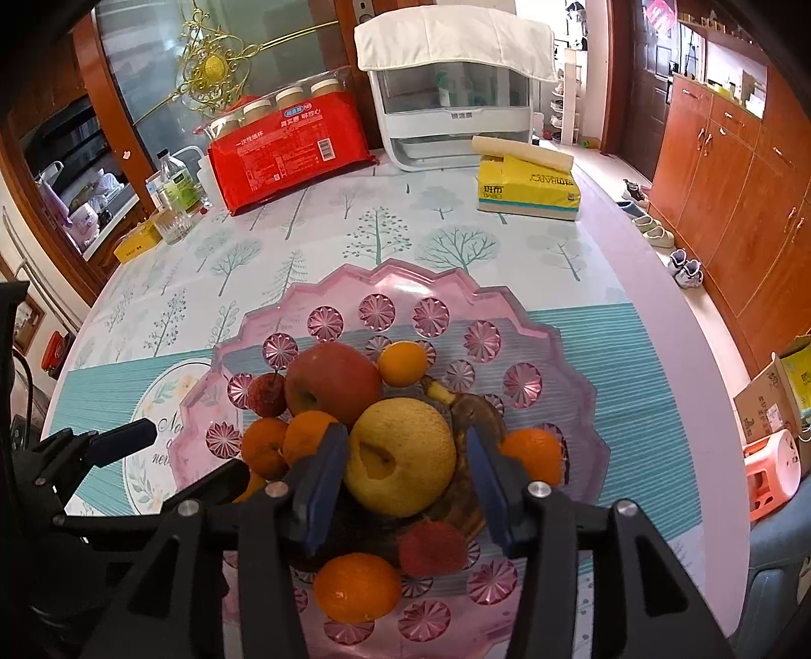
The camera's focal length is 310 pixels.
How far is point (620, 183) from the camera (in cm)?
175.4
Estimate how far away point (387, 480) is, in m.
0.15
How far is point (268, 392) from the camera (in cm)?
20.0
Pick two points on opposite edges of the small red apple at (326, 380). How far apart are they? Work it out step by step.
Physical size ≈ 6.5 cm
Edges: (287, 372), (382, 393)
Size in pixels = √((382 - 287)² + (393 - 372)²) = 97 px
